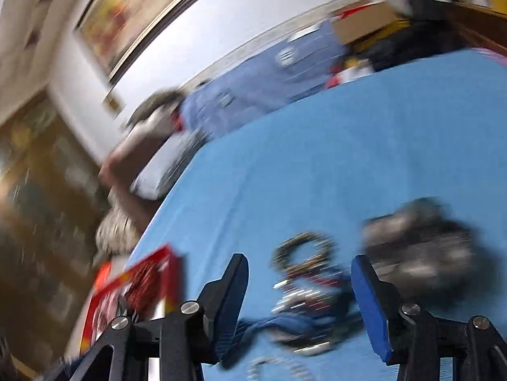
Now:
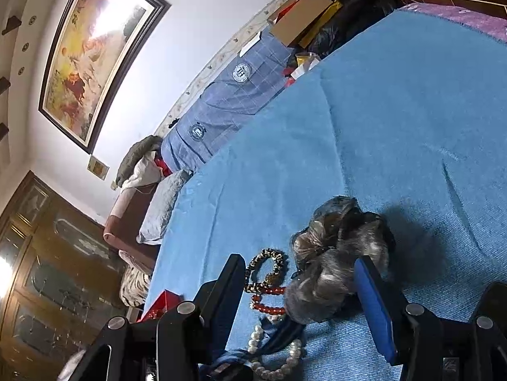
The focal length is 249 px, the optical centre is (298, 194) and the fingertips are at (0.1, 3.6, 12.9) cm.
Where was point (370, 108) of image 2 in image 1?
[436, 132]
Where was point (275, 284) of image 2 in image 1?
[314, 268]
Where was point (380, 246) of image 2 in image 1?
[462, 254]
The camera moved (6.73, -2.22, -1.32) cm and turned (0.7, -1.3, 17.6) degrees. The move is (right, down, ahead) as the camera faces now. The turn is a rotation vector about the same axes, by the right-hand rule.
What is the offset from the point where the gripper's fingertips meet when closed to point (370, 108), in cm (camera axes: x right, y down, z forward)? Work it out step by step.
Match in image 1: (436, 132)
Lens distortion: too large to triangulate
Depth ≈ 30.5 cm
Right of the camera ≈ 9.5 cm
Down from the camera ≈ -11.4 cm
Offset = (right, down, depth) - fingertips = (9.5, -11.4, 30.5) - (0.1, 3.6, 12.9) = (9.4, -15.0, 17.6) cm
If I closed now, would that point be between the fingertips? no
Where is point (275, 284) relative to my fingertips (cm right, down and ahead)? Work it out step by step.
Match in image 1: (314, 268)
Lens distortion: small
Without the rotation = (314, 268) rotated by (-0.7, 1.3, -17.6) degrees = (342, 262)
Shift in x = 342 - 275 = 67 px
Pixels from centre = 342 - 298 = 44 px
Depth = (focal length · move right - pixels from centre · move ahead) / shift = (249 · 6.73 - 44 · (-1.32)) / 67 = (1675.77 - (-58.08)) / 67 = 1733.85 / 67 = 25.9 cm
Right of the camera ≈ -2.5 cm
Down from the camera ≈ 9.9 cm
Offset = (right, down, depth) - fingertips = (-2.5, 9.9, 25.9) - (0.1, 3.6, 12.9) = (-2.6, 6.3, 13.0) cm
If I closed now, would that point be between the fingertips? no
